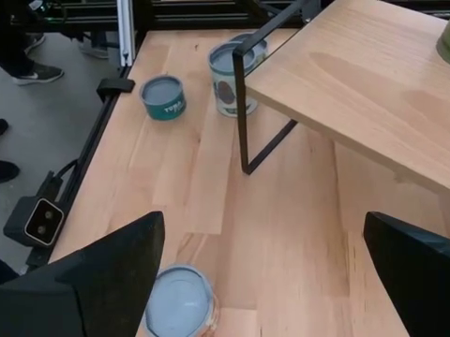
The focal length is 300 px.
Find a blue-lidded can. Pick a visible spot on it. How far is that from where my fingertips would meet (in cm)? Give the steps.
Where the fingertips would meet: at (270, 222), depth ≈ 10.9 cm
Blue-lidded can: at (162, 93), depth ≈ 44.5 cm
Forward = object depth - fingertip depth = 44.5 - 10.9 = 33.6 cm
Right of the fingertips ≈ -12.5 cm
Down from the fingertips ≈ -13.2 cm
Total distance = √(forward² + right² + down²) = √(33.6² + (-12.5)² + (-13.2)²) = 38.2 cm
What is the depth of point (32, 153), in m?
1.534
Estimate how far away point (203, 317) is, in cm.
25.1
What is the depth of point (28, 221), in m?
0.315
